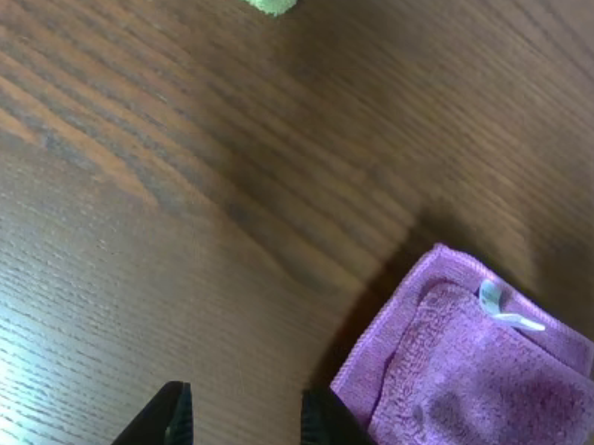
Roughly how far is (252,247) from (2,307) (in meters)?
0.121

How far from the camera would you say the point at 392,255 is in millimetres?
275

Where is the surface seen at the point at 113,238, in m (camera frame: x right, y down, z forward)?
(-0.087, 0.008, 0.222)

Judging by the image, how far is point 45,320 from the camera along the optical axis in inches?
8.32

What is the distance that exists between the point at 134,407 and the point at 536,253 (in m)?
0.249

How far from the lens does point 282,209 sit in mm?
252

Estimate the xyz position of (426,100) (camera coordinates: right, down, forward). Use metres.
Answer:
(0.071, -0.068, 0.281)

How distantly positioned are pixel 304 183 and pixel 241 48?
7.5 cm

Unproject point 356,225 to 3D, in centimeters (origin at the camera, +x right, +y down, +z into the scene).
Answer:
(3.1, 0.2, 26.7)

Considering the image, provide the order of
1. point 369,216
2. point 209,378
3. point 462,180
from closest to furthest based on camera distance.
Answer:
point 209,378, point 369,216, point 462,180

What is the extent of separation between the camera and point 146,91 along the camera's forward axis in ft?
0.744

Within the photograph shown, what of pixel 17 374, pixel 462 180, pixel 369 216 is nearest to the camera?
pixel 17 374

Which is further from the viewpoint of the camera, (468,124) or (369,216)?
(468,124)

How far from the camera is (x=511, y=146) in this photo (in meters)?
0.302

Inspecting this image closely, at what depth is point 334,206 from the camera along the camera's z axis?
0.860 ft

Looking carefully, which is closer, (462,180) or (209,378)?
(209,378)

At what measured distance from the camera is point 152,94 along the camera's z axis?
228mm

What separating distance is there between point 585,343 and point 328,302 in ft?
0.493

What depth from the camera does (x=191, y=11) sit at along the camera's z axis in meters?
0.234

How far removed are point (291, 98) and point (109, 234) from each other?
0.114 meters

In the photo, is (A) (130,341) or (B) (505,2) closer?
(A) (130,341)

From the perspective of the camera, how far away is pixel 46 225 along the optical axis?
0.211m

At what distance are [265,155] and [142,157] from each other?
62 millimetres
